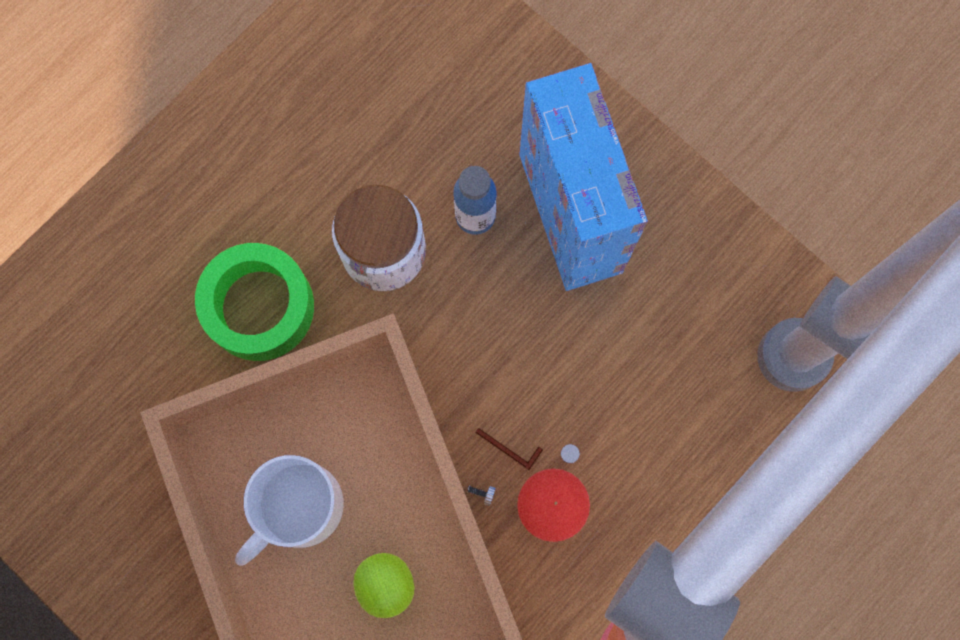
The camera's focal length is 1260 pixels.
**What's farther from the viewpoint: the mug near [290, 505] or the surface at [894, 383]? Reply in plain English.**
Of the mug near [290, 505] and the surface at [894, 383], the more distant from the viewpoint is the mug near [290, 505].

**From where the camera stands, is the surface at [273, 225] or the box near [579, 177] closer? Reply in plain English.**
Comparing the surface at [273, 225] with the box near [579, 177], the nearer to the camera is the box near [579, 177].

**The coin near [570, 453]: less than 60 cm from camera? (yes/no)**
no

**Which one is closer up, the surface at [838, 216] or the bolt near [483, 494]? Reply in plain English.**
Checking the surface at [838, 216] against the bolt near [483, 494], the one with less depth is the bolt near [483, 494].

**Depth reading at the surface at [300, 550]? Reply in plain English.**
The depth of the surface at [300, 550] is 125 cm.

